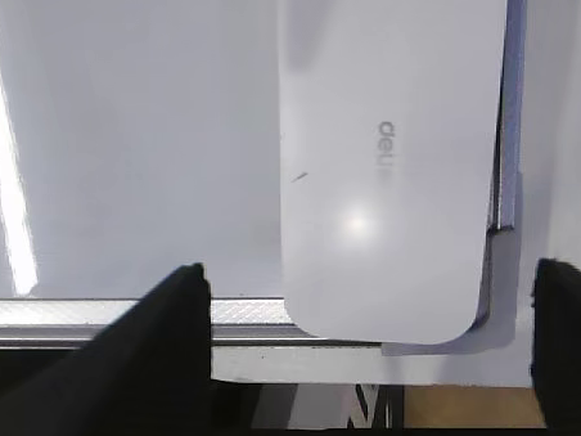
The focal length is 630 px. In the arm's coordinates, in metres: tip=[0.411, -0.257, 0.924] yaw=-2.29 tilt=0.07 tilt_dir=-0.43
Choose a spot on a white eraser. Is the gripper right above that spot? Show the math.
White eraser: pixel (392, 117)
Spot straight below the gripper: (368, 180)
Offset right in the image ~ 0.007 m
Offset up in the image ~ 0.019 m
Image right, in the arm's axes = (cos(yaw), sin(yaw)) = (cos(-2.29), sin(-2.29)) = (-0.659, -0.752)
Image up, in the arm's axes = (-sin(yaw), cos(yaw)) = (0.752, -0.659)
Move = offset right * image right + offset up * image up = 0.007 * (-0.659, -0.752) + 0.019 * (0.752, -0.659) = (0.010, -0.018) m
Target = tip + move = (0.411, -0.257) + (0.010, -0.018) = (0.421, -0.275) m
Length of the move = sqrt(0.010**2 + (-0.018)**2) = 0.021 m
Lined up (within 0.02 m)? 0.021 >= 0.02, so no
